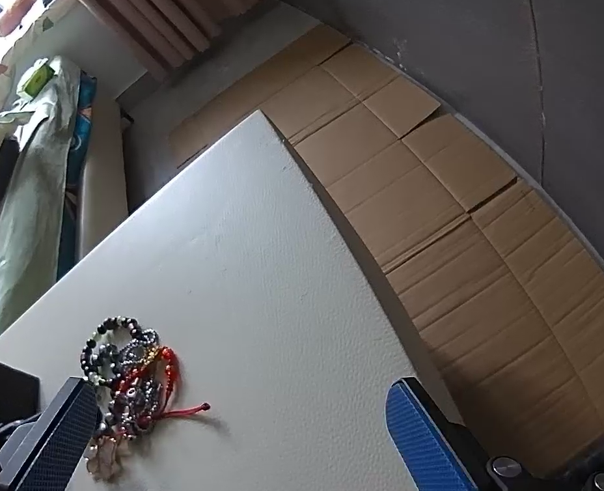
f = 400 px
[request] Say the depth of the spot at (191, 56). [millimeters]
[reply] 1468
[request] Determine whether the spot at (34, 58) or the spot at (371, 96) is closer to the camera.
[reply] spot at (371, 96)
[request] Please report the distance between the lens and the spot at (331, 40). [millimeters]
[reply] 1150
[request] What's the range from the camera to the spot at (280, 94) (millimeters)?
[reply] 1122
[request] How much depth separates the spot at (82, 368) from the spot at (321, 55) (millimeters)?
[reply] 876
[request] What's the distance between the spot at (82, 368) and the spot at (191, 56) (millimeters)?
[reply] 1517
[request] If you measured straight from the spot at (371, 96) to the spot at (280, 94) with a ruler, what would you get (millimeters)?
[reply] 311
